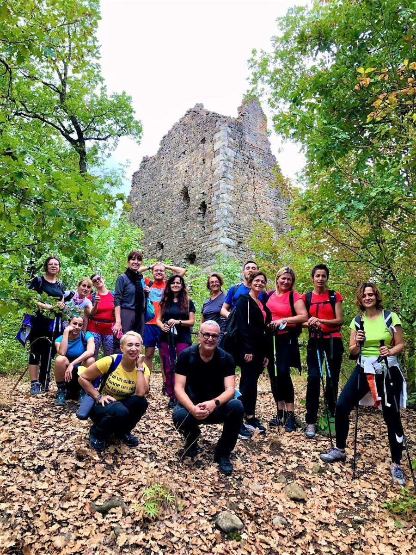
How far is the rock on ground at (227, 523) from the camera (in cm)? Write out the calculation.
Endpoints: (215, 523), (243, 523)
Actual size ≈ 21.6 cm
Size in the image = 243 - 215 = 28 px
Focal length ≈ 320 px
Depth = focal length · actual size / size in the image = 320 · 21.6 / 28 = 246.9 cm
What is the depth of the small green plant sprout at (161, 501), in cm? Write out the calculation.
Endpoints: (140, 501), (178, 501)
Actual size ≈ 29.8 cm
Size in the image = 178 - 140 = 38 px
Depth = focal length · actual size / size in the image = 320 · 29.8 / 38 = 250.9 cm
